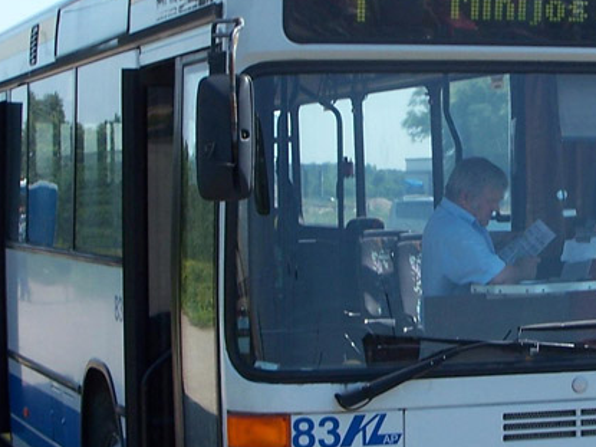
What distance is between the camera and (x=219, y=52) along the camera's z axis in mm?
5621

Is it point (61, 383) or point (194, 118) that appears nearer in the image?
point (194, 118)

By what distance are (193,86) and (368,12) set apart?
3.15 ft

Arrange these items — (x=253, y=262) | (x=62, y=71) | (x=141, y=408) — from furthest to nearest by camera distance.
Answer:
(x=62, y=71) > (x=141, y=408) > (x=253, y=262)

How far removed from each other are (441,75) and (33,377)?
463 centimetres

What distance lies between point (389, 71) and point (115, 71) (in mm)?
2195

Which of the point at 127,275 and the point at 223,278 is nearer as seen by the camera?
the point at 223,278

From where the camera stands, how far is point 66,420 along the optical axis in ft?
28.5

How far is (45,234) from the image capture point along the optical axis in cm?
913

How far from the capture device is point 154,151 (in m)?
7.03

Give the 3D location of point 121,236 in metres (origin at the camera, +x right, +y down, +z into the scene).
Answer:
(-0.78, 0.06, 7.20)

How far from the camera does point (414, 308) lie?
18.6 ft

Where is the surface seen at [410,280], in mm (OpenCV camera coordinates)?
(398, 204, 5703)

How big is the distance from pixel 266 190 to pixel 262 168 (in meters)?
0.08

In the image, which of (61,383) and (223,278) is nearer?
(223,278)

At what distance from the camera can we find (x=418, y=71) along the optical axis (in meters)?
5.79

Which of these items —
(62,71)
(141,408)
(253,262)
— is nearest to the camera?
(253,262)

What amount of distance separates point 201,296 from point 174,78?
1057 millimetres

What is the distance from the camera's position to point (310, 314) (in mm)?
5614

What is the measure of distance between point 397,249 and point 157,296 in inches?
65.2

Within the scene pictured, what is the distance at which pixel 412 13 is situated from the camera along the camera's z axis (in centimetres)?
579

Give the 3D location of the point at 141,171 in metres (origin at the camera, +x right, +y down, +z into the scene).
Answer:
(-0.67, -0.22, 7.02)

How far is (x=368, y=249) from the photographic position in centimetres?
568
